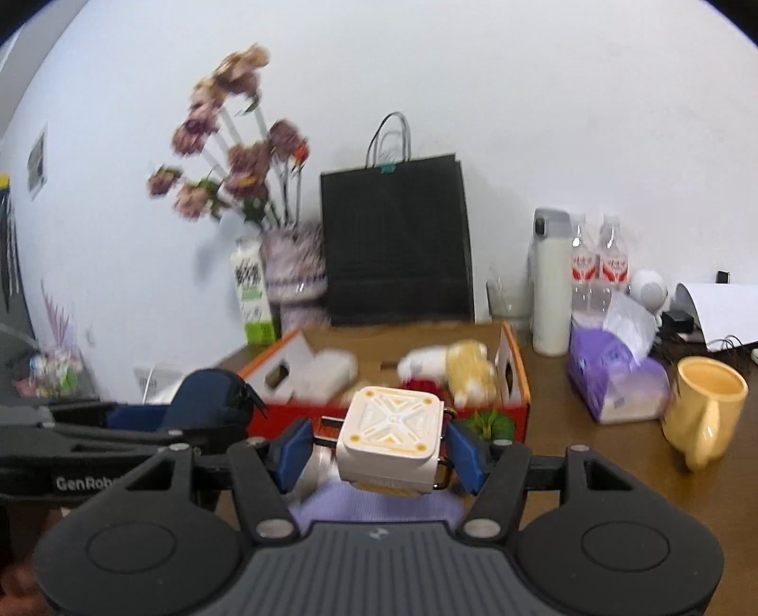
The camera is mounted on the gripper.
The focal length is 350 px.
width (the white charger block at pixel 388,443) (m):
0.039
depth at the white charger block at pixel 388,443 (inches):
5.1
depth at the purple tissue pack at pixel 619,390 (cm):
32.1
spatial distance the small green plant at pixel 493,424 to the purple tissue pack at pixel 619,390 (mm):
165
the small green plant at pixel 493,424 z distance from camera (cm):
30.0
